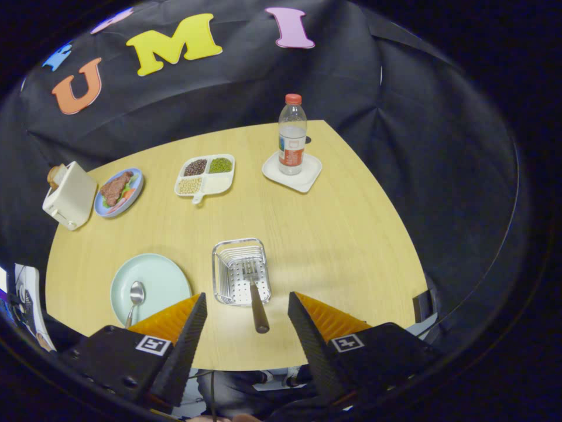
**Question:** The round pale-green plate at column 161, row 275 — depth? (in inches) Number only.
**Answer:** 11.5

**Question:** The wooden table at column 328, row 235 — depth? (in inches) Number only.
**Answer:** 14.4

**Question:** The shiny spoon at column 135, row 299 — depth? (in inches) Number only.
**Answer:** 9.7

**Question:** Point column 396, row 213 — depth? (in inches) Number only.
**Answer:** 15.7

